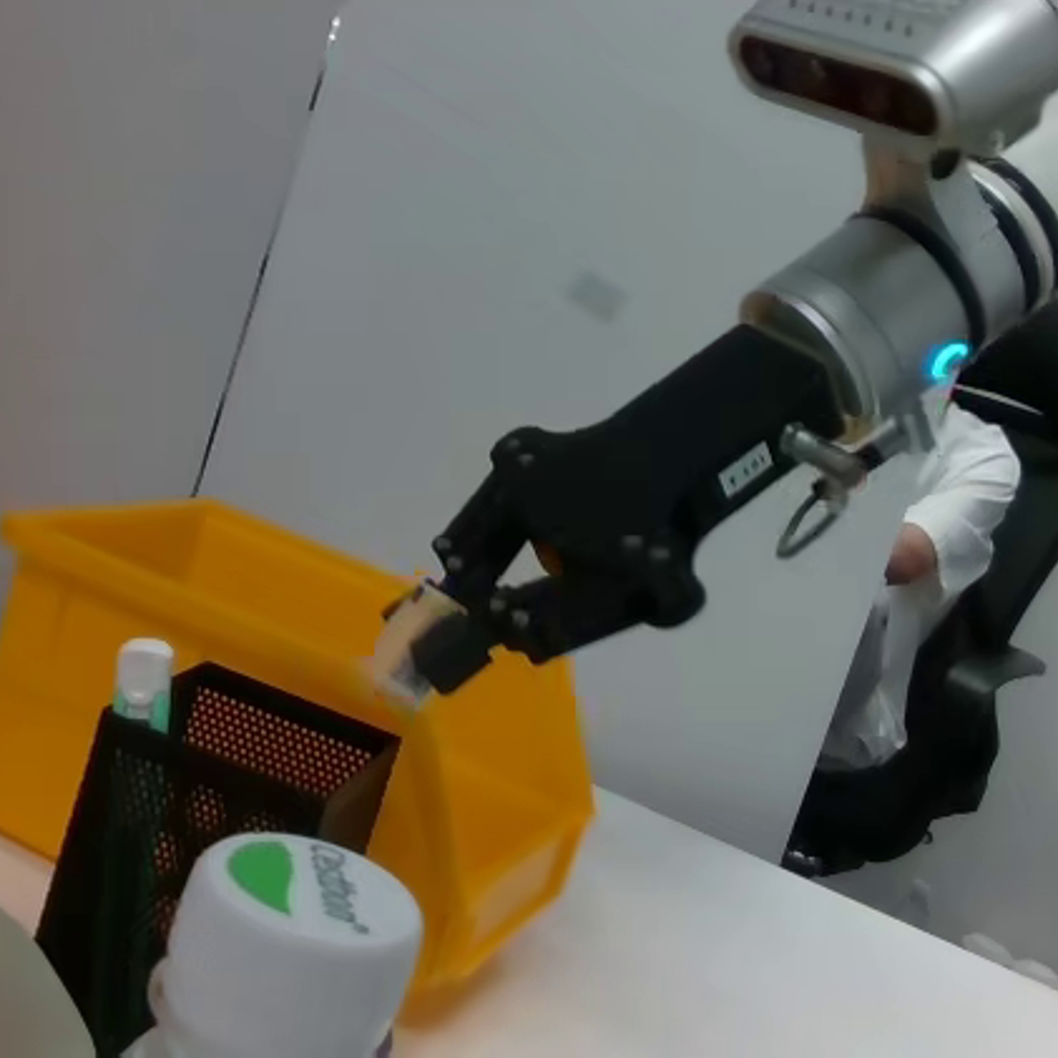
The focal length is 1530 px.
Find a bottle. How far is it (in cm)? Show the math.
Location: (292, 946)
Opposite edges: (169, 946), (418, 946)
Size in pixels = 418 − 169 = 249 px
Physical size ≈ 3.2 cm
Depth = focal length × physical size / size in pixels = 1530 × 3.2 / 249 = 19.7 cm
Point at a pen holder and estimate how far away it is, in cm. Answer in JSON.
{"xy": [159, 805], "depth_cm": 42.7}
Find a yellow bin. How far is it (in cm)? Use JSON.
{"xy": [488, 800], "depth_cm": 62.6}
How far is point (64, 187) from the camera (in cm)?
69.3
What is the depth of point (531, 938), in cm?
63.6
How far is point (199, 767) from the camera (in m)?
0.423
